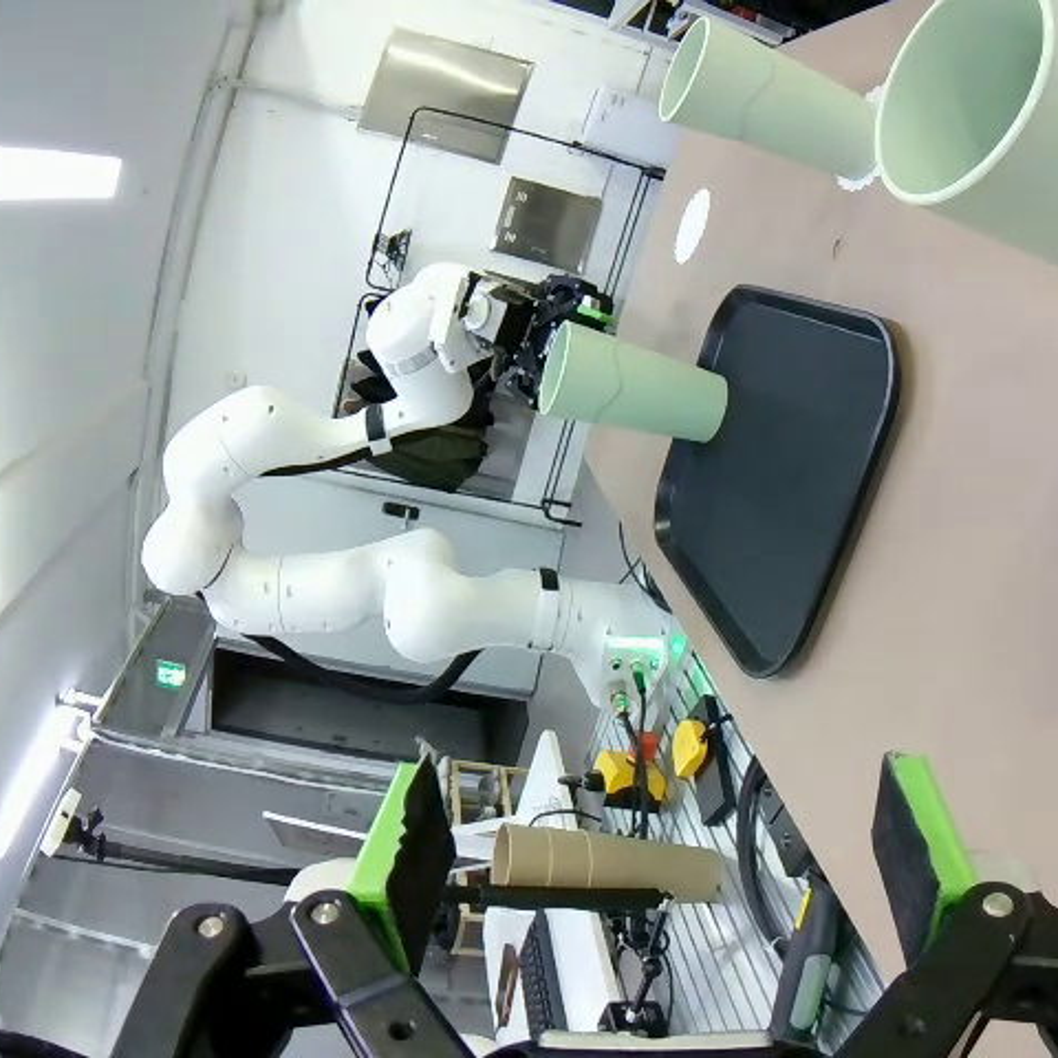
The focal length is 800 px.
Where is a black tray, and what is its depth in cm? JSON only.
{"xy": [761, 501], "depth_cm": 62.1}
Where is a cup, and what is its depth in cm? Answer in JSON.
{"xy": [1021, 131], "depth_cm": 17.3}
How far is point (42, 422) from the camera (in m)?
2.430
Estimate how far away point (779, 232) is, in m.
0.677
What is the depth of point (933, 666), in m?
0.403
